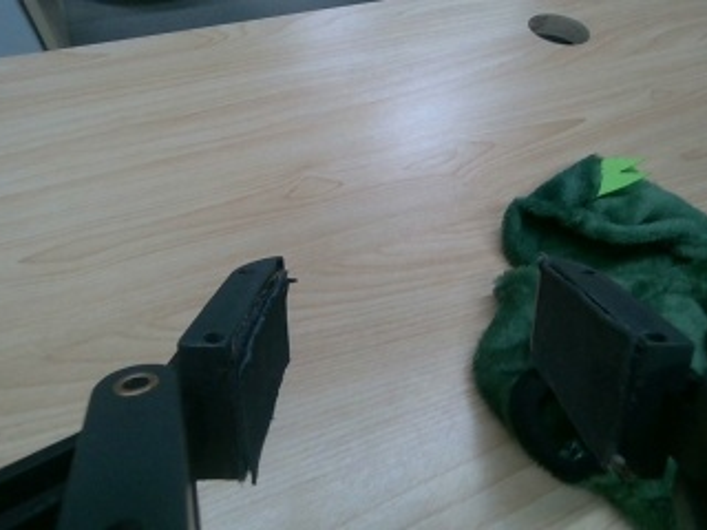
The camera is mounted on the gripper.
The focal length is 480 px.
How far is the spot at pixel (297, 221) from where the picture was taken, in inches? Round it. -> Close to 10 inches.
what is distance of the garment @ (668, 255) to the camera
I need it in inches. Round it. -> The garment @ (668, 255) sits about 9 inches away.
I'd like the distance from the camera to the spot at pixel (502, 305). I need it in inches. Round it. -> It's roughly 8 inches from the lens.
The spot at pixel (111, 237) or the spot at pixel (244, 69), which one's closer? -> The spot at pixel (111, 237), I think.
